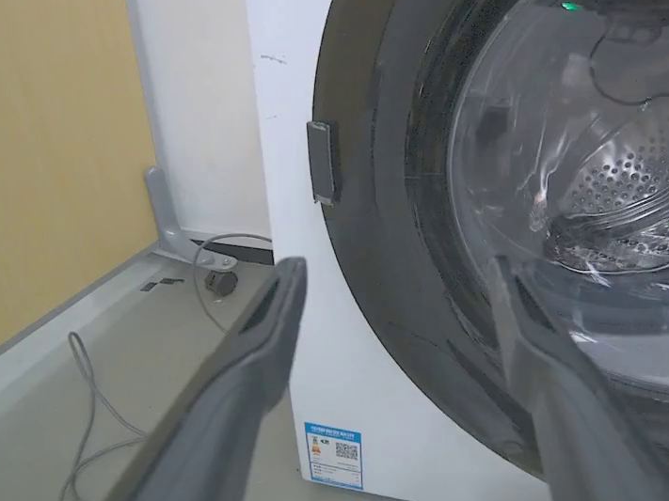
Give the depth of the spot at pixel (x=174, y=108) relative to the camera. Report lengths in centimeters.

103.4 centimeters

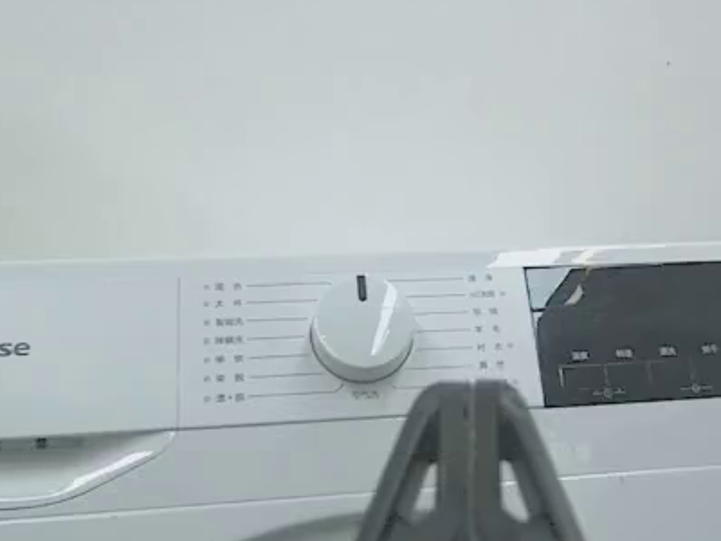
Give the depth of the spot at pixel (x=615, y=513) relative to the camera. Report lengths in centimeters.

45.5 centimeters

